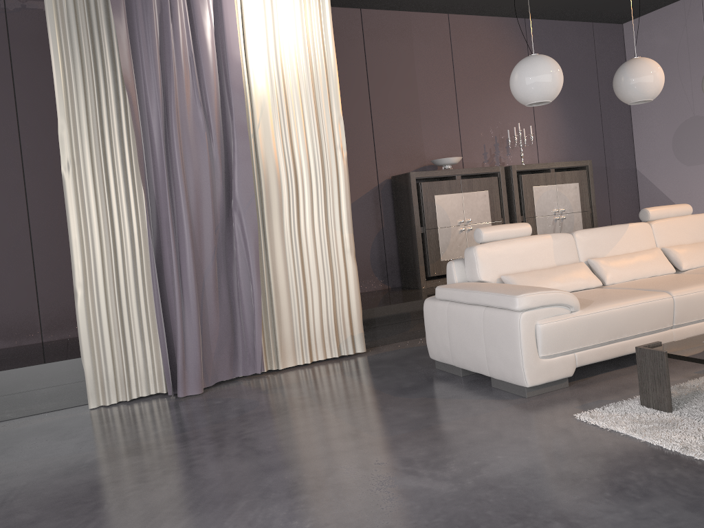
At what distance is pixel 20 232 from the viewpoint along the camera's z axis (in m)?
4.60

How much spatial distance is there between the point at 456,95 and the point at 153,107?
3462mm

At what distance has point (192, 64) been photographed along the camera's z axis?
3.87 metres

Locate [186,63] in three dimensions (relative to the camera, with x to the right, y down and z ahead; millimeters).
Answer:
(-1045, -1076, 3847)

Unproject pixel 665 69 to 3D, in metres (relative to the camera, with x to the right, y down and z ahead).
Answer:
(3.51, -1.84, 6.82)

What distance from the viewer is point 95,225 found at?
3.75 m

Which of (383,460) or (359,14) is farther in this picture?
(359,14)

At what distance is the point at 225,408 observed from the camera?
344 cm

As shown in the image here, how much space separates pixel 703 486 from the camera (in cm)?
199

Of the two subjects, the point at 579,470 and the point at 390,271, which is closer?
the point at 579,470

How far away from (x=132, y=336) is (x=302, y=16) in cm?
247

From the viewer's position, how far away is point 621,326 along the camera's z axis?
3282mm

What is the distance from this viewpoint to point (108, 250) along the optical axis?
12.4 ft

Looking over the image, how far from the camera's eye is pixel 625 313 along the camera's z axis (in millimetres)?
3284

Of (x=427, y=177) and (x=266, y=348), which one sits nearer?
(x=266, y=348)

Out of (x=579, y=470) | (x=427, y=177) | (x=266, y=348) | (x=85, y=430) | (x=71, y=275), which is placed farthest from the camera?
(x=427, y=177)

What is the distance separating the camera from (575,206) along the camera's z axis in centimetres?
635

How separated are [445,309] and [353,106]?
2.77m

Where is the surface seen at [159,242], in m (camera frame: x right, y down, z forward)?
(-1.21, 0.05, 3.81)

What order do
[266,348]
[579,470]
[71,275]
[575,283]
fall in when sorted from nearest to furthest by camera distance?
[579,470] → [575,283] → [266,348] → [71,275]

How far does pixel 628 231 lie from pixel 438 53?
2.84 m

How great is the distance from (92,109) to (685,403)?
3610mm

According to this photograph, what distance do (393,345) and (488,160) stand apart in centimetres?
263
